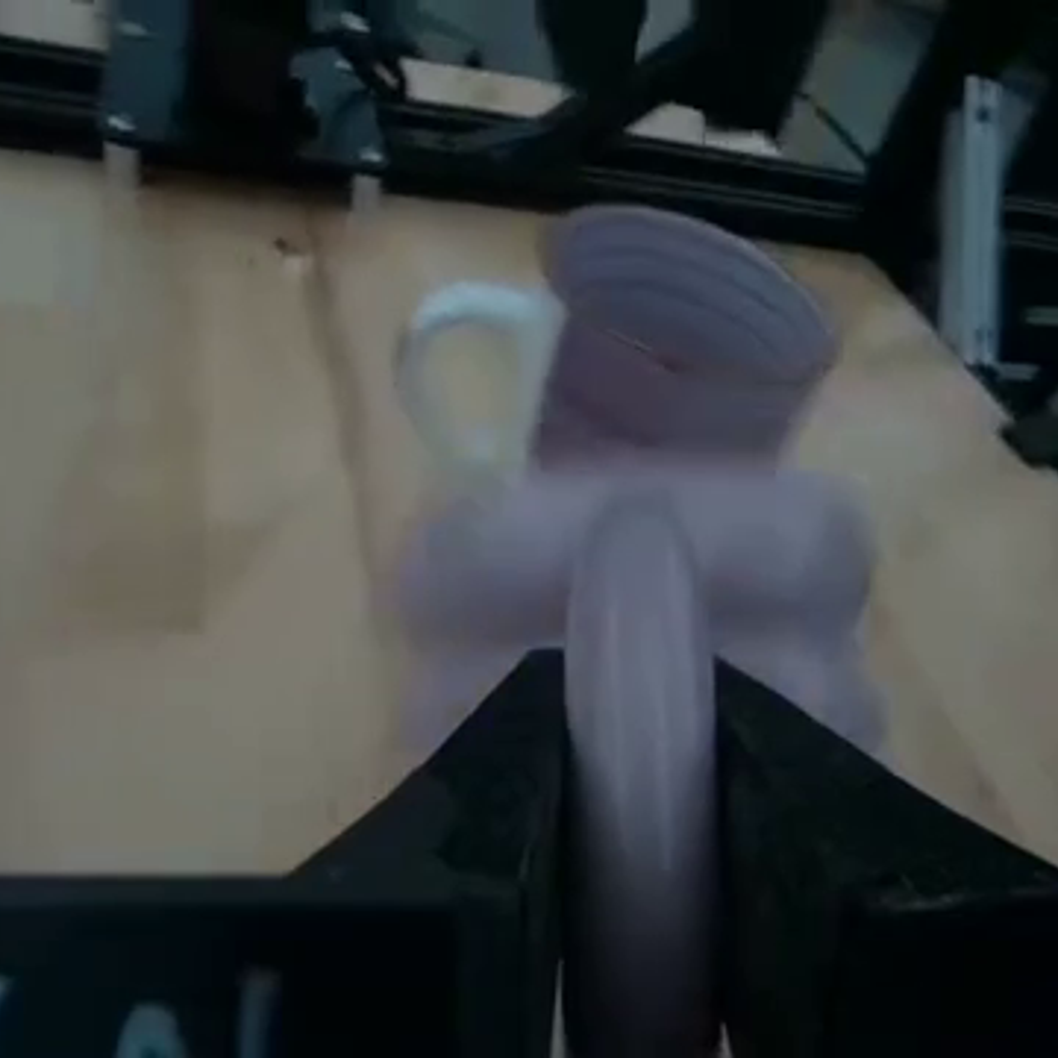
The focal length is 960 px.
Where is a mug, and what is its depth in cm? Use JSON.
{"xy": [721, 339], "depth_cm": 27.5}
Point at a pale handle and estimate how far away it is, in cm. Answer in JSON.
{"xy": [512, 310], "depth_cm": 25.9}
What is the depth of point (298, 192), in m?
0.45
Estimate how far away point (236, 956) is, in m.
0.04
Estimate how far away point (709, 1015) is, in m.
0.08
